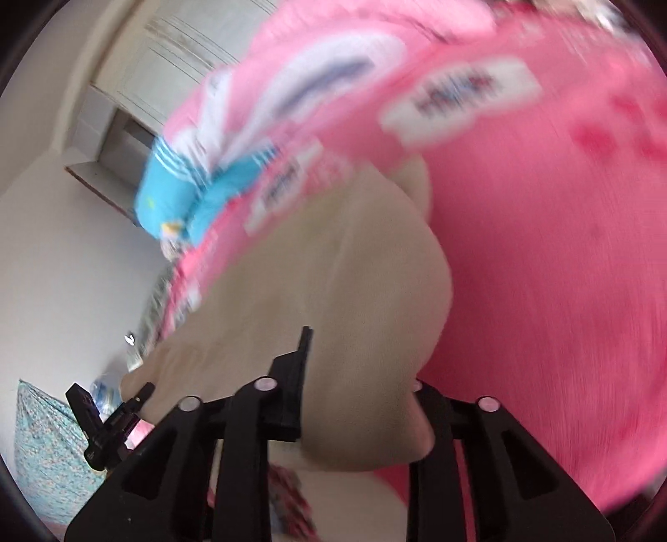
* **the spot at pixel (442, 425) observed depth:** 59 millimetres
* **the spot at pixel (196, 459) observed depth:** 48 millimetres
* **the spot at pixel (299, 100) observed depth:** 485 millimetres
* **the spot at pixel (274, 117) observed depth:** 528 millimetres
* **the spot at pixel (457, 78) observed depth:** 269 millimetres
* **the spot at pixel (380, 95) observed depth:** 429 millimetres
